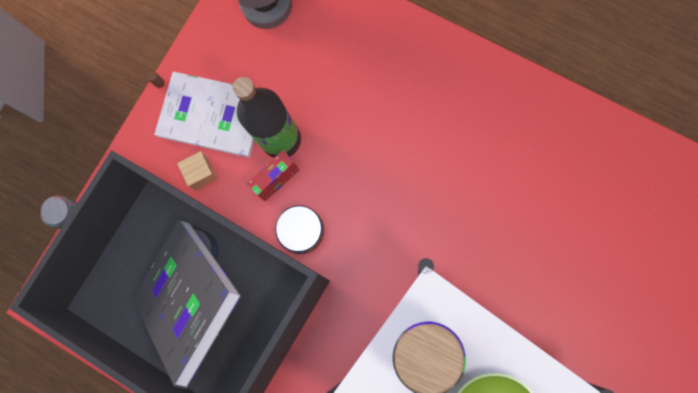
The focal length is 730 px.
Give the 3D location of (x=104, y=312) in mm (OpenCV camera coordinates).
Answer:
(-443, 210, 1315)

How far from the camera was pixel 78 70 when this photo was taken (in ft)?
7.767

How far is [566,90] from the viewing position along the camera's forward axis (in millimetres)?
1311

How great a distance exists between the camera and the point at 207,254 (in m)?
1.178

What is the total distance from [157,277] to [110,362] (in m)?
0.163

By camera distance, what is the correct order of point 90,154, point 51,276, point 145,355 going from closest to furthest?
point 51,276 < point 145,355 < point 90,154

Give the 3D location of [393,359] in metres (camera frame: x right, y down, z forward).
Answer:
(0.051, 0.185, 0.827)

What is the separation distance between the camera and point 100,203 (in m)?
1.229

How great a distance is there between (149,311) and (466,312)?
1.847 ft

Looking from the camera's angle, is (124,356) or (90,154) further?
(90,154)

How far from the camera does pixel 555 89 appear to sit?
1314mm

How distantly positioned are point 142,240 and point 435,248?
534mm

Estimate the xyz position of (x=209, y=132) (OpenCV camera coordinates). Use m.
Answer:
(-0.258, -0.119, 1.345)

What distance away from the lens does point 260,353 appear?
1277mm

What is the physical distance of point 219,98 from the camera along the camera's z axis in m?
1.355

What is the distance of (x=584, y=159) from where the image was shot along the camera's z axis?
1.287 meters

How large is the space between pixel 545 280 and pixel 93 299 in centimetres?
81.1

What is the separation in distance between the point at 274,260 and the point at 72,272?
35.2cm

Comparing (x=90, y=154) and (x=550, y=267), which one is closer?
(x=550, y=267)

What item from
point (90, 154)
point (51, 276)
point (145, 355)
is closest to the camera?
point (51, 276)

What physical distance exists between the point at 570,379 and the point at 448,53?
658 mm

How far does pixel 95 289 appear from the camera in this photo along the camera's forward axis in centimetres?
132.4
